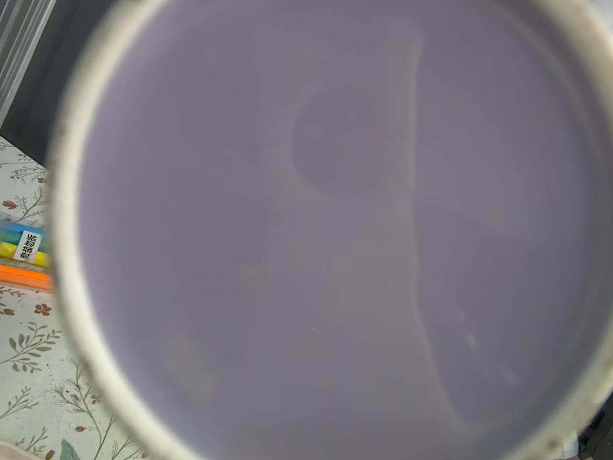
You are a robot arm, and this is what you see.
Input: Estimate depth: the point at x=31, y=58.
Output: 0.622 metres.
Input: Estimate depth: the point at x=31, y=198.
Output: 0.565 metres.
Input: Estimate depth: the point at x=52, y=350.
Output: 0.437 metres.
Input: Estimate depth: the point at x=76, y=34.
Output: 0.598 metres.
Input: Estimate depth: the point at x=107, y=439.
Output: 0.408 metres.
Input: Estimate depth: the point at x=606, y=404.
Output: 0.315 metres.
